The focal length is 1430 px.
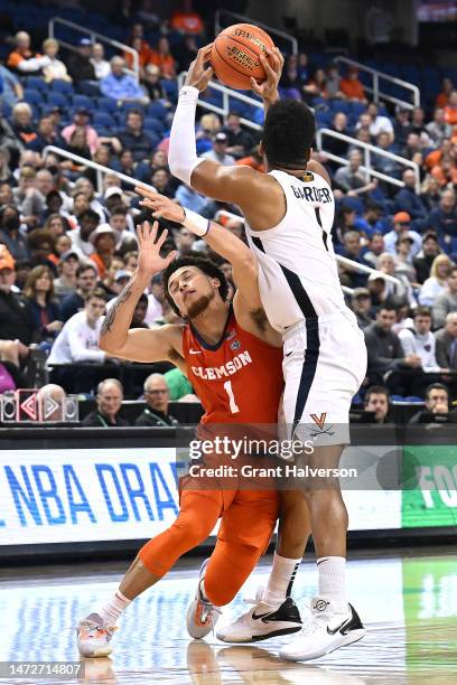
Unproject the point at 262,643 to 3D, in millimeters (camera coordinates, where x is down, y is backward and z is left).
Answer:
(1490, -7078, -169)

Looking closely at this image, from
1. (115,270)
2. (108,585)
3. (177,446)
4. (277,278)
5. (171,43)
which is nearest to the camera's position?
(277,278)

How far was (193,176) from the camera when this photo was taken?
6461 mm

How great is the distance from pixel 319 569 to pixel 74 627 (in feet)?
5.58

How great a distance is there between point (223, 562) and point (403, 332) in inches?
357

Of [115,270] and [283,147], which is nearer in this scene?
[283,147]

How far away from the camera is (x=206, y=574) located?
6.97 meters

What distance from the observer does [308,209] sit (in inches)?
261

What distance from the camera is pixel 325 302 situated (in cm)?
654

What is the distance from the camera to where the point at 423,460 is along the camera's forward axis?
40.5 ft

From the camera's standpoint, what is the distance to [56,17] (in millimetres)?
22297

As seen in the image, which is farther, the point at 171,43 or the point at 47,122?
the point at 171,43

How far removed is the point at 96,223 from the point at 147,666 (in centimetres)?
999

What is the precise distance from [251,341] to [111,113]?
44.7 ft

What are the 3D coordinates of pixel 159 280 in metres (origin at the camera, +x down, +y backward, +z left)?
(-0.65, -14.84, 0.72)

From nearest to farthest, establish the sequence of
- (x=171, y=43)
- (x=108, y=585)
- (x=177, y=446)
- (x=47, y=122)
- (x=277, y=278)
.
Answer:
(x=277, y=278), (x=108, y=585), (x=177, y=446), (x=47, y=122), (x=171, y=43)

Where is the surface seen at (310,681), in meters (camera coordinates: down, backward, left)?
(1.35, -5.67, -0.33)

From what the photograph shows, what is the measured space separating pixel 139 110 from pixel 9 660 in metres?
14.4

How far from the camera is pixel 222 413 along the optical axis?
274 inches

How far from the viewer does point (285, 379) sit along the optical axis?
6.66 m

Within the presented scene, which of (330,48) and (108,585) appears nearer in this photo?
(108,585)

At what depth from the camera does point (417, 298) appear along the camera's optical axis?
1812 centimetres

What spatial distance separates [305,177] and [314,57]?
20047 mm
